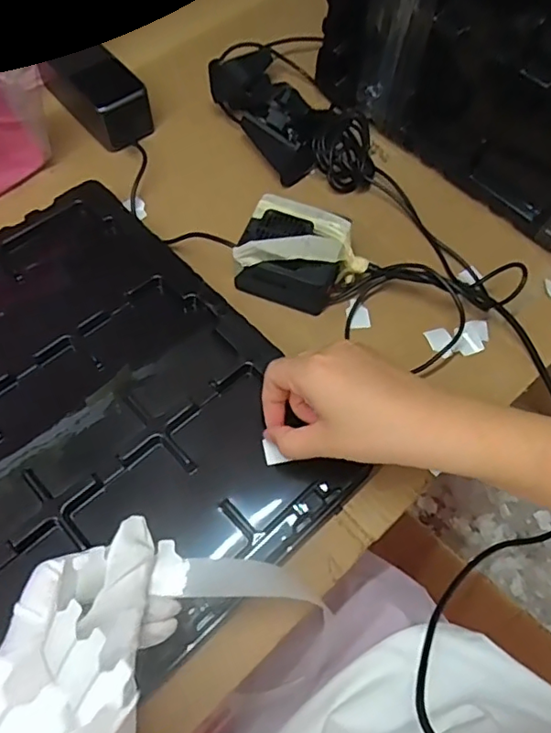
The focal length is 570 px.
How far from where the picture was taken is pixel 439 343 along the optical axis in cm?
45.2

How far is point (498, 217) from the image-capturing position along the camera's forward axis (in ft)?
1.691

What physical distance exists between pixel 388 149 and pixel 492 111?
109 millimetres

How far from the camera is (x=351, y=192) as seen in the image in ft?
1.717

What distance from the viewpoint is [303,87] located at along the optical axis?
1.937ft

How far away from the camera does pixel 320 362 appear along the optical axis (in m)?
0.342

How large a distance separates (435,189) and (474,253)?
0.236 feet

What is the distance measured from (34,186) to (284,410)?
332 millimetres

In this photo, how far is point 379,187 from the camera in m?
0.521

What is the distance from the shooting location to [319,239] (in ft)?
1.436

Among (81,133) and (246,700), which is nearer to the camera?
(246,700)

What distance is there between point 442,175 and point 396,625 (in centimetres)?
40.0

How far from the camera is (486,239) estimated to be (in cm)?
52.2

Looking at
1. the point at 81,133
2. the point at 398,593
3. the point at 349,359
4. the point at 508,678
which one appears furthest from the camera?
the point at 81,133

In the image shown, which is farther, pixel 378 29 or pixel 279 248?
pixel 378 29

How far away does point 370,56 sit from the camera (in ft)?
1.682

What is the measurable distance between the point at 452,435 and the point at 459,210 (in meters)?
0.293

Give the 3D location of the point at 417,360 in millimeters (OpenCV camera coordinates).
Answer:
(113, -5, 450)

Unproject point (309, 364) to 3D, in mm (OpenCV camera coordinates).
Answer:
(21, -1, 343)

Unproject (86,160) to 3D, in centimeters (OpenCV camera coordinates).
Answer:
(-17.9, -19.5, 53.9)

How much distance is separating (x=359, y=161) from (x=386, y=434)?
1.007ft

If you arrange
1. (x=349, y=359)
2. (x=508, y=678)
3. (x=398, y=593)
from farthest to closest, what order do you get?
(x=398, y=593) > (x=508, y=678) > (x=349, y=359)

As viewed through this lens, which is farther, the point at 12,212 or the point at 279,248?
the point at 12,212
